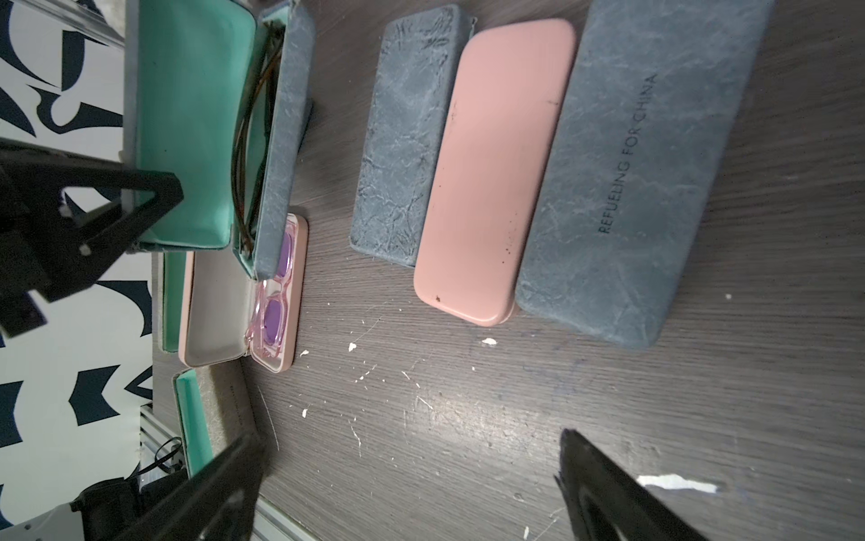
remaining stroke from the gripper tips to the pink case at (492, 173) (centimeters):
12.5
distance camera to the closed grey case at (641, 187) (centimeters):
13.7
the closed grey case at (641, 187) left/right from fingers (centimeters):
9.8 to the right
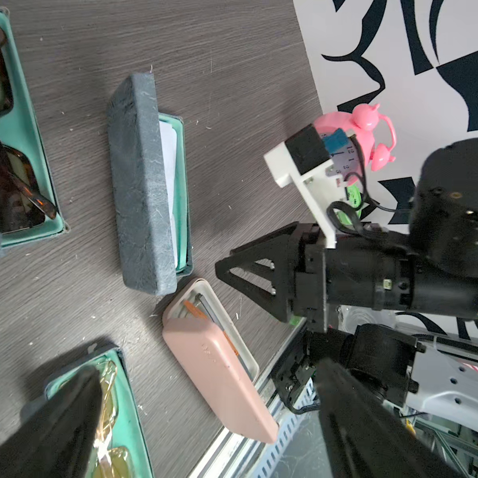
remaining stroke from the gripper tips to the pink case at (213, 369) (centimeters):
11.1
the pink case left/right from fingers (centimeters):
0.9 to the right
